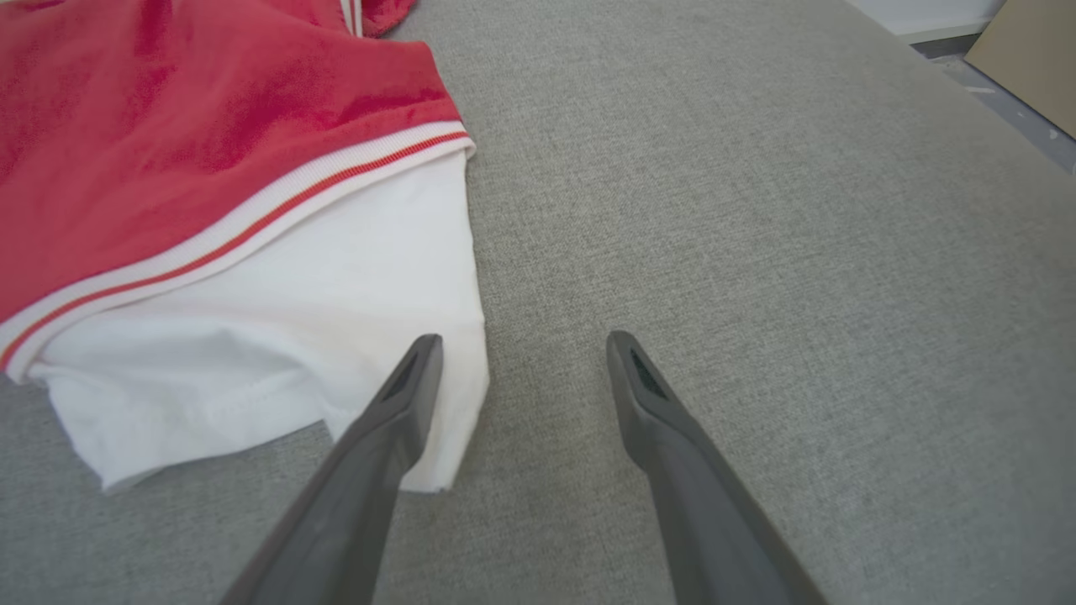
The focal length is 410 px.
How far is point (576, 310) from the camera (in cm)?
12.9
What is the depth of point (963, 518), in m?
0.103
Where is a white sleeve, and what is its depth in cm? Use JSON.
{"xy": [278, 311], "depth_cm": 12.4}
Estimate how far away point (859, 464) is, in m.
0.109
